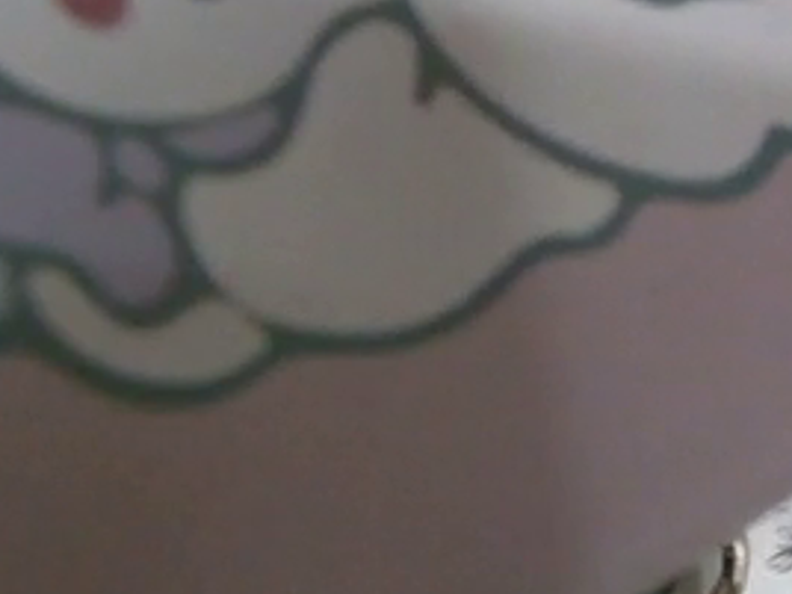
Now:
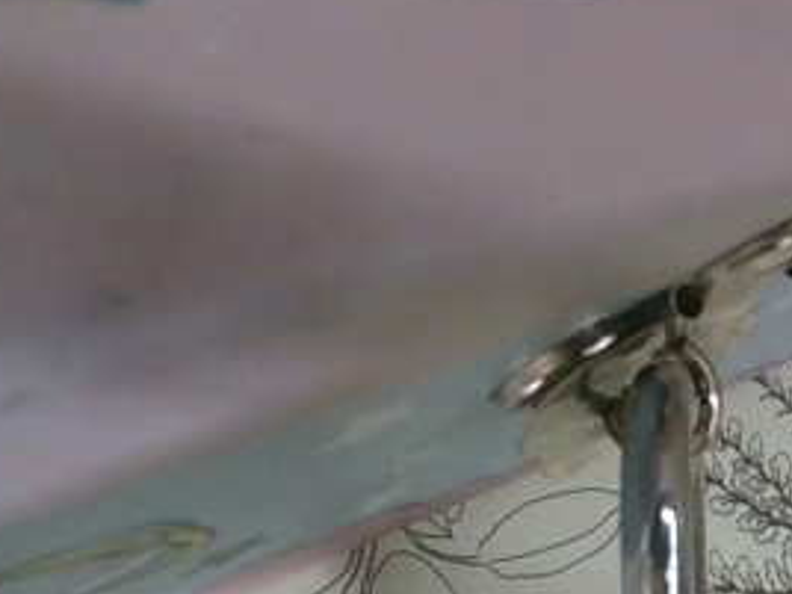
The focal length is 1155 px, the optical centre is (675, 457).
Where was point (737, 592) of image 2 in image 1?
out of view
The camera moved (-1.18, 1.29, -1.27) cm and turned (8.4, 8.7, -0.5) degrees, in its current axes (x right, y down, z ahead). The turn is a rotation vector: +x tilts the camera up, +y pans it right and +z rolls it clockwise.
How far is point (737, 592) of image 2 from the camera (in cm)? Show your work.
In image 1: out of view, so can't triangulate
Depth by eye ≈ 13.7 cm
